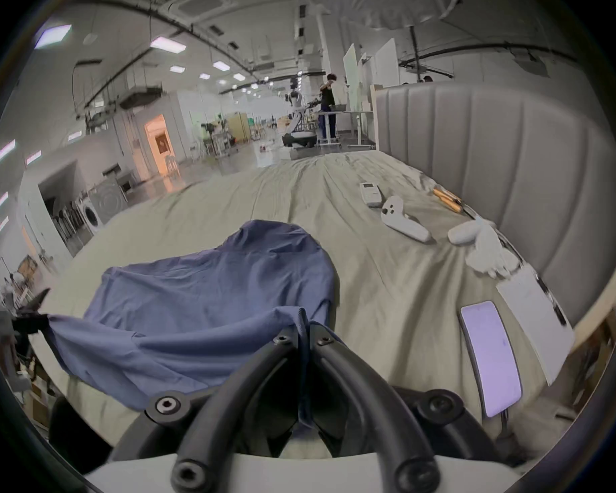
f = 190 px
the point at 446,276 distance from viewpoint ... 0.271 metres
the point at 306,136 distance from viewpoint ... 3.448 metres
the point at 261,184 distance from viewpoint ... 0.713 metres
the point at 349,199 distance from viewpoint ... 0.517 metres
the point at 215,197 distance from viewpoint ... 0.684 metres
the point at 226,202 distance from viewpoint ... 0.627 metres
